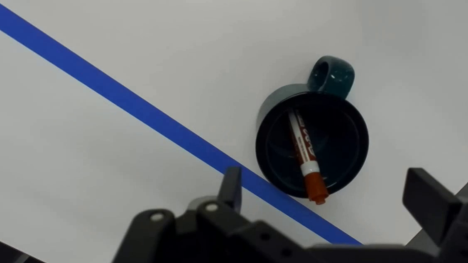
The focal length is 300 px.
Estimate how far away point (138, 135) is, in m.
0.35
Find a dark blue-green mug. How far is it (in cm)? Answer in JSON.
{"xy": [335, 122], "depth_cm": 31.4}
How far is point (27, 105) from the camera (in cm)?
33.1
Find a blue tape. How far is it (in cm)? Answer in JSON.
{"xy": [12, 24], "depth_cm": 30.5}
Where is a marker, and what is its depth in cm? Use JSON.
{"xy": [314, 185], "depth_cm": 27.6}
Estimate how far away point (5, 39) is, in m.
0.31
